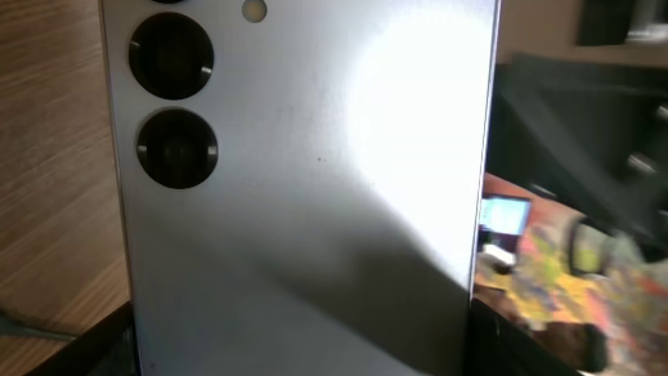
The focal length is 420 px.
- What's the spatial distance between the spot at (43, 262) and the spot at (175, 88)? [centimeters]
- I get 16.2 centimeters.
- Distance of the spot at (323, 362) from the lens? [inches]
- Looks like 3.3 inches.
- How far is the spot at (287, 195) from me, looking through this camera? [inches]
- Looks like 3.0 inches.
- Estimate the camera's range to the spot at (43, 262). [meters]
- Looks like 0.181 meters.
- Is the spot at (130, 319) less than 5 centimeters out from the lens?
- No
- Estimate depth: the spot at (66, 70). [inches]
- It's about 6.8 inches away.
